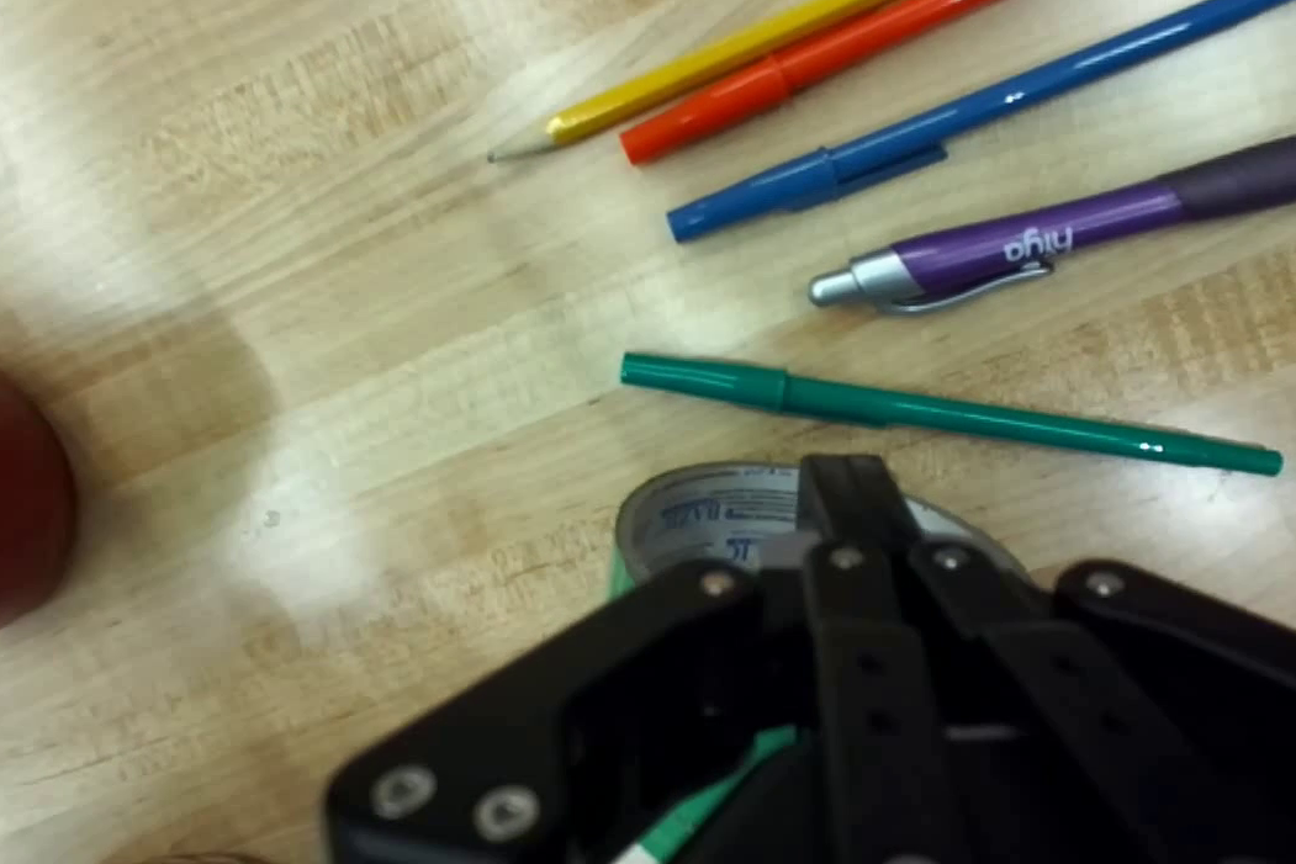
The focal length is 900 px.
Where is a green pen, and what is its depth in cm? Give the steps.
Location: (758, 387)
Edges: (621, 367), (1280, 469)
Size in pixels = √((1280 - 621)² + (469 - 367)²) = 667 px
Actual size ≈ 15.5 cm
Distance = focal length × actual size / size in pixels = 900 × 15.5 / 667 = 20.9 cm
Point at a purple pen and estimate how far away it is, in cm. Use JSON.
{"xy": [945, 268], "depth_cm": 20.3}
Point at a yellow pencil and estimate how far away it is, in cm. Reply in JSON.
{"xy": [599, 114], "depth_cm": 21.1}
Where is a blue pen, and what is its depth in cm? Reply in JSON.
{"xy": [895, 150], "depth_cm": 20.4}
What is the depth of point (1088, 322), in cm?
21.4
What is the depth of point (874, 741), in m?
0.084
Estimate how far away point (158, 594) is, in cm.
24.7
